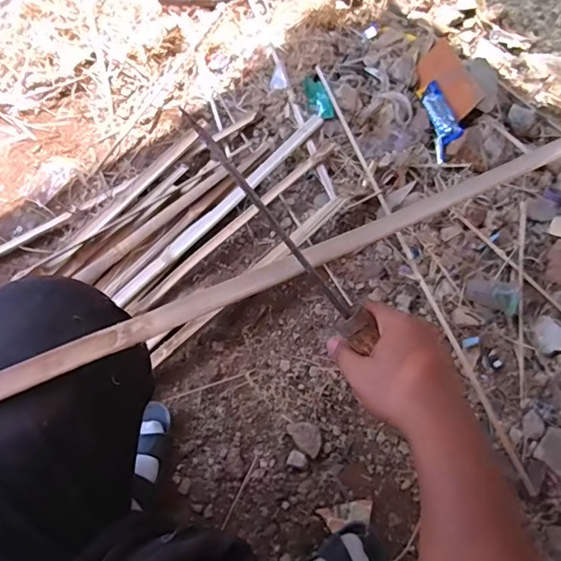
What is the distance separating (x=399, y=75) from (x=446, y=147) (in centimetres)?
22.7

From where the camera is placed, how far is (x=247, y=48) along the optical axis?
1.14m

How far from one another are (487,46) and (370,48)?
33.0 cm

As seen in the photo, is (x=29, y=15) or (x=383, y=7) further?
(x=383, y=7)

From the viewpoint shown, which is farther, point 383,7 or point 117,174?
point 383,7

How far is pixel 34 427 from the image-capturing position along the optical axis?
1.235 feet

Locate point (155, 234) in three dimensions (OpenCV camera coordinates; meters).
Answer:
(-0.234, -0.086, 0.909)

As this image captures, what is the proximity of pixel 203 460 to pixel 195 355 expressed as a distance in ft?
0.57

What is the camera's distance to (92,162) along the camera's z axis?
1015 millimetres

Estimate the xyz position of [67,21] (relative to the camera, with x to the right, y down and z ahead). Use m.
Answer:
(-0.491, -0.598, 1.119)

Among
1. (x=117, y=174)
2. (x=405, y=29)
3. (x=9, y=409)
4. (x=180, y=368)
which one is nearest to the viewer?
(x=9, y=409)

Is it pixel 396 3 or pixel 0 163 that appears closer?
pixel 0 163

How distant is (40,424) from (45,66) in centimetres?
99.9

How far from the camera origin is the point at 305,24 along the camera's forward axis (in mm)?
1155

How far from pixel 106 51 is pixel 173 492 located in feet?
3.16

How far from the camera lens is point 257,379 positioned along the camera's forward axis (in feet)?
2.74

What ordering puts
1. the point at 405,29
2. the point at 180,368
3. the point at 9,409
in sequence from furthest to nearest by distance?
the point at 405,29, the point at 180,368, the point at 9,409

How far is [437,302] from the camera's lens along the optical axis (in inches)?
36.03

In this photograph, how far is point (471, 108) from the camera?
1.00m

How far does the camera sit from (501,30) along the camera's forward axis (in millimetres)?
1304

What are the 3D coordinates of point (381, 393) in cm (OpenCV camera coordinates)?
(7.8, 8.6, 37.2)

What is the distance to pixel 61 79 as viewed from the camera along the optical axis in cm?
110.3

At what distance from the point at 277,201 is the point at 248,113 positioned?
0.745ft
